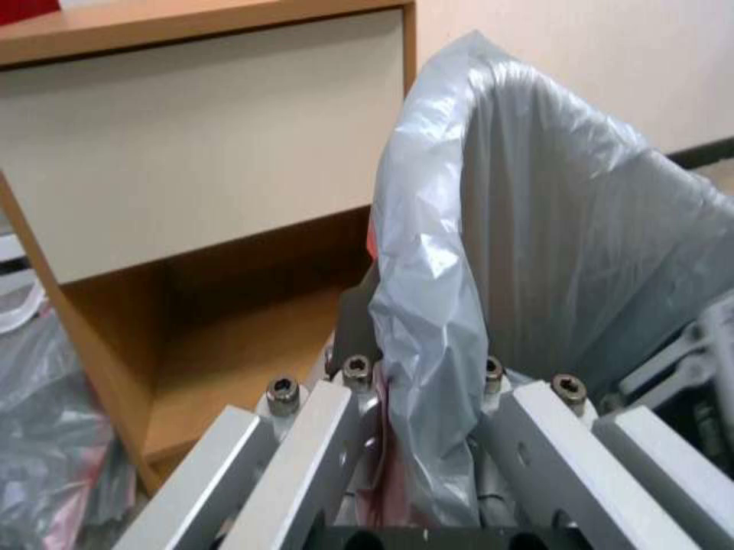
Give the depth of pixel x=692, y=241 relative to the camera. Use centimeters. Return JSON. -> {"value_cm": 15}
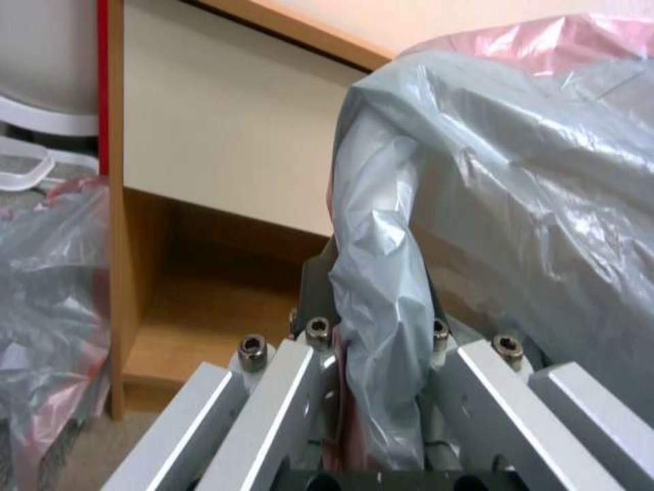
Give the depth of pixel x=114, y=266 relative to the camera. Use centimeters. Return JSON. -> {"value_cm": 37}
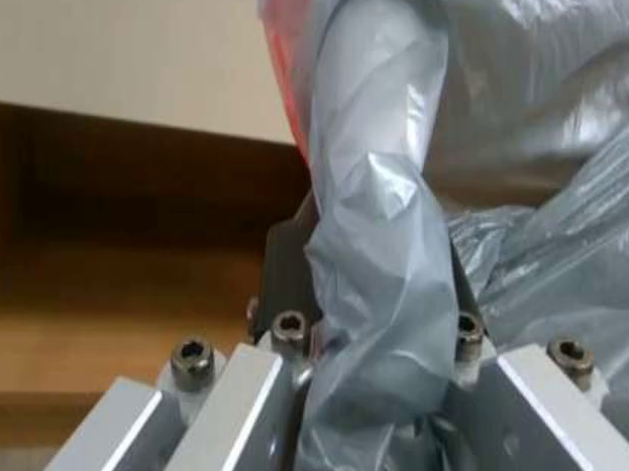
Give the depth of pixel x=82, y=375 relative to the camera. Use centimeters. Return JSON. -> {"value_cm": 45}
